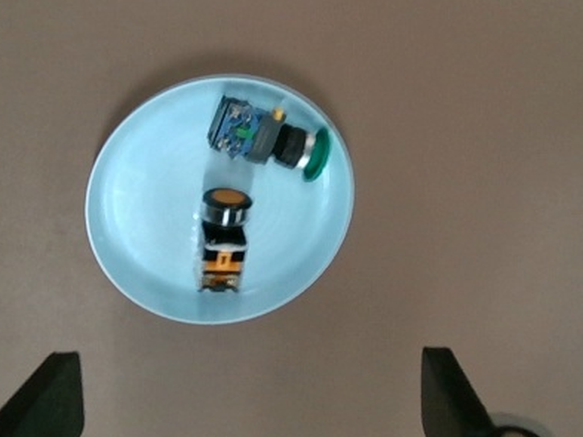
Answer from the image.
1. gap between jaw tips and the light blue plate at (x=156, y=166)? No need to be exact.
approximately 25cm
